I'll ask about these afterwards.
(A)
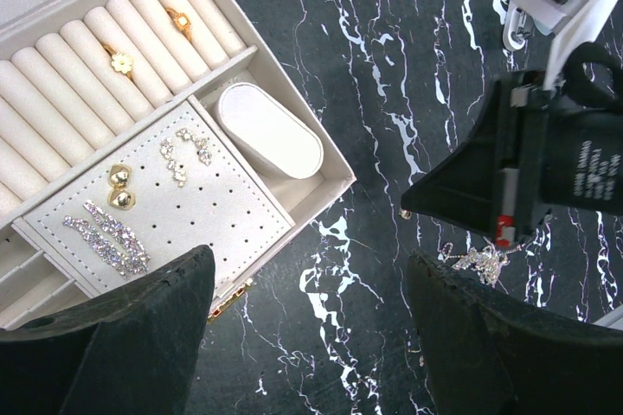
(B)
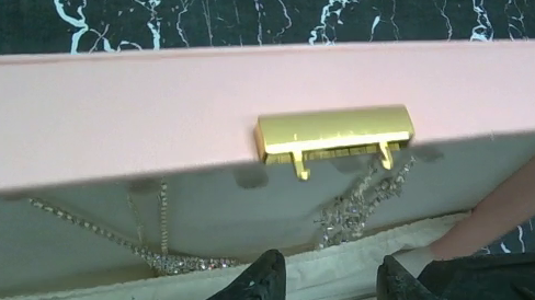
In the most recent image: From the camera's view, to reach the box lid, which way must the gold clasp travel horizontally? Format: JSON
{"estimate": "left"}

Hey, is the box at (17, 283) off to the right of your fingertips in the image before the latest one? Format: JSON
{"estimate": false}

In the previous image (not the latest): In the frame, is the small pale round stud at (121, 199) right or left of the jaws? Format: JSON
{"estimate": "left"}

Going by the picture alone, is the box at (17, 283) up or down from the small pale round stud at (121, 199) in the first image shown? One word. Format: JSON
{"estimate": "down"}

